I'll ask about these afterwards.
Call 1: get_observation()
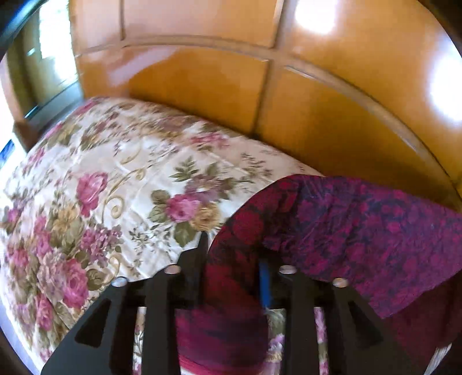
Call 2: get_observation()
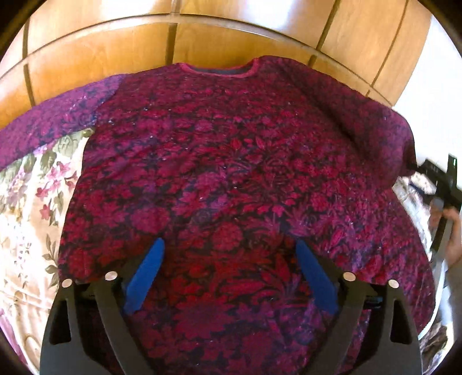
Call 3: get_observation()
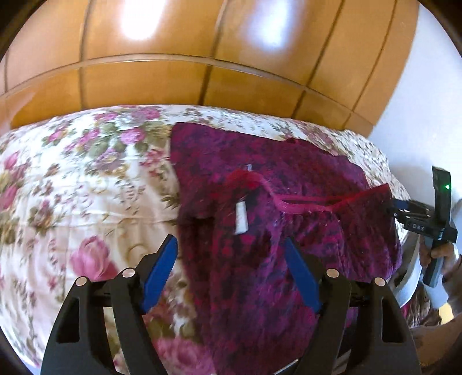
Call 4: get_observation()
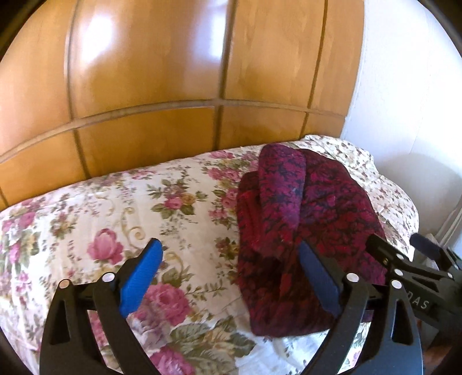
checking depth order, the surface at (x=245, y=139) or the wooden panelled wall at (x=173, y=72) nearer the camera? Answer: The wooden panelled wall at (x=173, y=72).
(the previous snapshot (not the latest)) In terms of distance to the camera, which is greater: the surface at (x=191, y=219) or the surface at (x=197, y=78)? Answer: The surface at (x=197, y=78).
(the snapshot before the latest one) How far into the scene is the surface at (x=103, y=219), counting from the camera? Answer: 18.4cm.
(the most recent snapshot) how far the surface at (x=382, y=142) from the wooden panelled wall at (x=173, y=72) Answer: 111.1cm.
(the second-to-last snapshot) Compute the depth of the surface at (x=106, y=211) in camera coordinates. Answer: 19.2cm.
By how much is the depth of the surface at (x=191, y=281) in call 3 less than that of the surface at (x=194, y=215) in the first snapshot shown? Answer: 3.5cm.
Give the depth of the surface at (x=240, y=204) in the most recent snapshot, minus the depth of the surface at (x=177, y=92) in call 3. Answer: -23.0cm.
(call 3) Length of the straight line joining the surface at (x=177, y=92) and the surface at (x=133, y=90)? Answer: 14.2cm.
